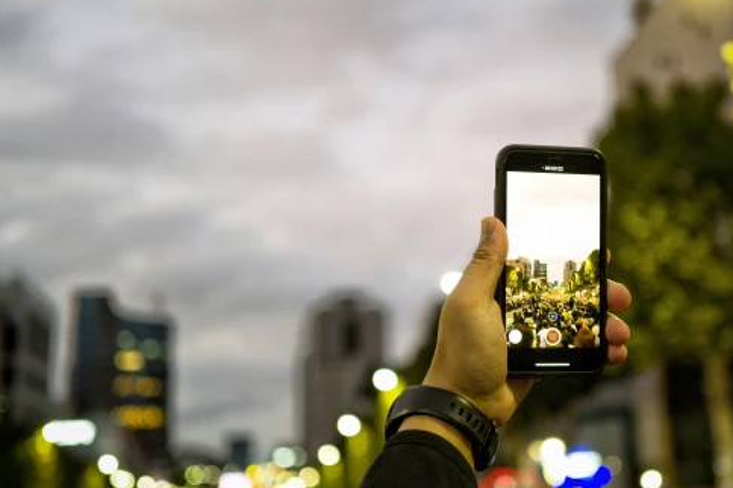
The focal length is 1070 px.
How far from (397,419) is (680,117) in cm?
3474

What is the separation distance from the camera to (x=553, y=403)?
204ft

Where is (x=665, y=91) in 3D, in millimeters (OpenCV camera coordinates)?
(16181, -8226, 57503)

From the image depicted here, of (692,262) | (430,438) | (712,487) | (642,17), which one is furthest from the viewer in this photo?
(642,17)

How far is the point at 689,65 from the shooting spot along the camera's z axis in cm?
5380

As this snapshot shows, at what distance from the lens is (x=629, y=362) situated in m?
44.3

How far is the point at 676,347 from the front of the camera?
35.0m

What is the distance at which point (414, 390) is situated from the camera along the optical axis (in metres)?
1.74

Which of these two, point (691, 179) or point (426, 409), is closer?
point (426, 409)

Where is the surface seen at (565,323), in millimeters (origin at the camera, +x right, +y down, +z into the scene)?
(429, 171, 2281)

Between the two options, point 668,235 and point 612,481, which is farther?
point 612,481

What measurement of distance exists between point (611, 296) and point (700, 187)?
33.5 m

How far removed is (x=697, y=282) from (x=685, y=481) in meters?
23.5

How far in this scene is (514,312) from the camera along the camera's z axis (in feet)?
7.28

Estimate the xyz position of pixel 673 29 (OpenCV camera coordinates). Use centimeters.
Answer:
(1630, -1138, 5657)

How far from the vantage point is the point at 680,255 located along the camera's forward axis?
33.6 meters

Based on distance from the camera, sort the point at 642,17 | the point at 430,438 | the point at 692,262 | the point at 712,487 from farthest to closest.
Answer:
the point at 642,17 → the point at 712,487 → the point at 692,262 → the point at 430,438

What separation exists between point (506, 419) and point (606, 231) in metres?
0.69

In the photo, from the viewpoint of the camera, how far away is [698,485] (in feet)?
174

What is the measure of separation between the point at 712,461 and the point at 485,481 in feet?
63.1

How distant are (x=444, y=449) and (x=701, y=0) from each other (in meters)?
54.8

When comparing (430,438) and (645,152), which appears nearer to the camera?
(430,438)

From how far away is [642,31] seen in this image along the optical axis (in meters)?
61.9
